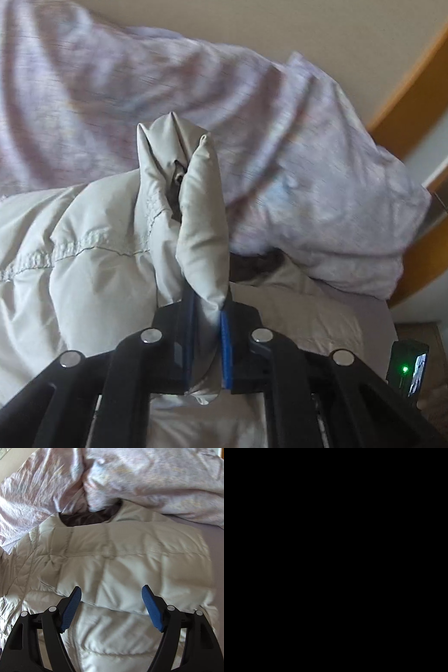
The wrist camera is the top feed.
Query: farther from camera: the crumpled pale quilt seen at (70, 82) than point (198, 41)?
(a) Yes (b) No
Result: (b) No
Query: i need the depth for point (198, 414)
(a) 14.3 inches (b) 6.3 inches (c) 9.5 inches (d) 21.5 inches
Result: (c) 9.5 inches
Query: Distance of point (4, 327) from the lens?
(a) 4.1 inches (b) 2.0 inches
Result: (a) 4.1 inches
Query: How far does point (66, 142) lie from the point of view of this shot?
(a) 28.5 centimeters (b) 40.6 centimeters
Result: (a) 28.5 centimeters
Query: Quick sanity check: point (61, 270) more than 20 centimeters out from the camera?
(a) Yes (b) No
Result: (b) No
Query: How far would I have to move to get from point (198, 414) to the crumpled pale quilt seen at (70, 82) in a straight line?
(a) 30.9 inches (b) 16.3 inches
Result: (b) 16.3 inches
